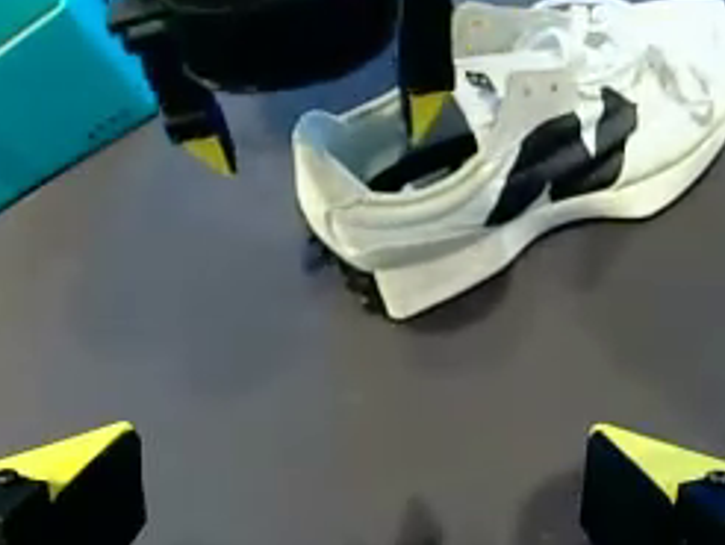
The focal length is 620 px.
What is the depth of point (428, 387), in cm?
32.2
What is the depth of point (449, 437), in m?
0.303
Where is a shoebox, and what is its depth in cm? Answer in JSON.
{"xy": [13, 81], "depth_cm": 45.9}
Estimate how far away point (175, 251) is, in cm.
44.0
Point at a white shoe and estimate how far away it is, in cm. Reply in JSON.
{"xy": [596, 98], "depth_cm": 29.0}
